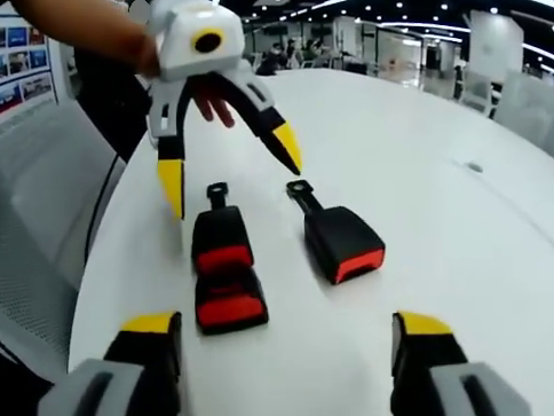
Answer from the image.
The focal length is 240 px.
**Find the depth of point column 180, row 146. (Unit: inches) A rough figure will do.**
It's about 7 inches away.

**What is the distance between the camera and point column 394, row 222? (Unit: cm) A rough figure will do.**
The depth is 24 centimetres.

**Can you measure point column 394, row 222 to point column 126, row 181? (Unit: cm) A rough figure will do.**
Close to 41 centimetres.

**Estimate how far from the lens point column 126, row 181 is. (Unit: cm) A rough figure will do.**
The camera is 36 centimetres from point column 126, row 181.

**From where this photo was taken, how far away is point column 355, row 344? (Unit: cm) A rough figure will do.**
I'd say 14 centimetres.

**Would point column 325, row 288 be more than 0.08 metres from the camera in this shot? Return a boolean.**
True

